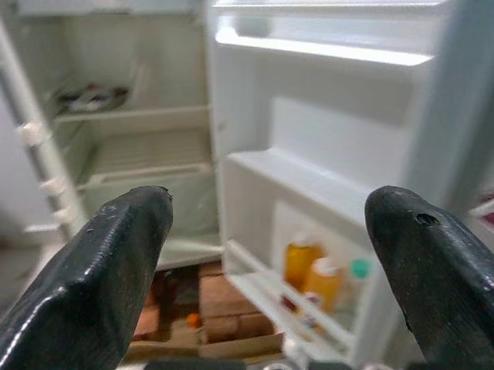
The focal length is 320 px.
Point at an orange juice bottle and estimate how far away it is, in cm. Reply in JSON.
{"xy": [304, 250], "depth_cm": 57.9}
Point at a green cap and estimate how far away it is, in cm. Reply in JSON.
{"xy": [359, 266], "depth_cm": 50.0}
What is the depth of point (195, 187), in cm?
88.2
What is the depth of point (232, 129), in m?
0.584
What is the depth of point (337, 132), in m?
0.455
